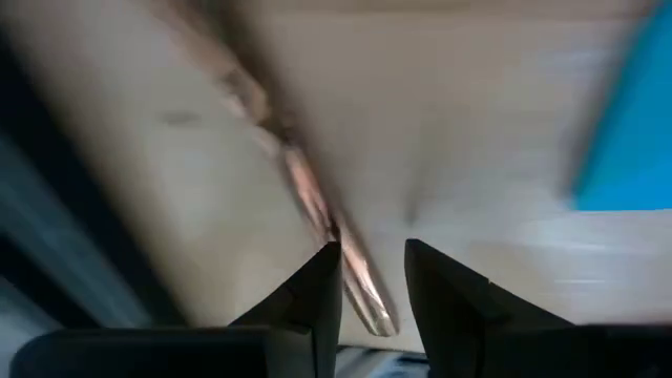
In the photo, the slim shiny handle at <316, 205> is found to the left of the gripper.
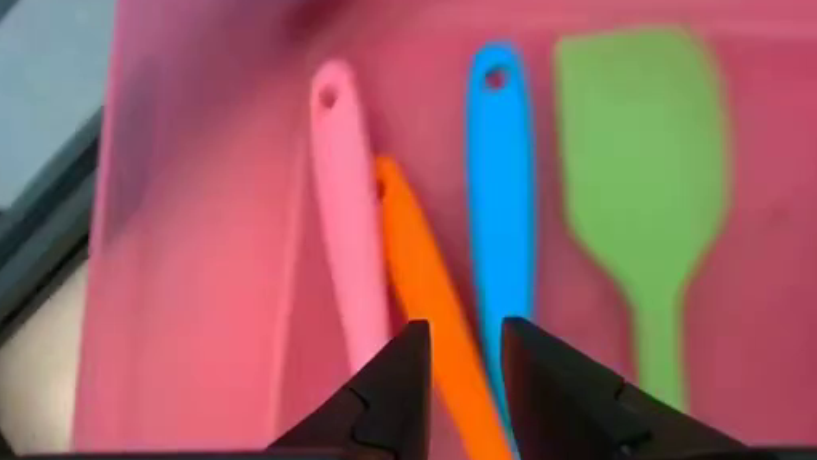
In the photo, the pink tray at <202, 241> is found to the left of the gripper.
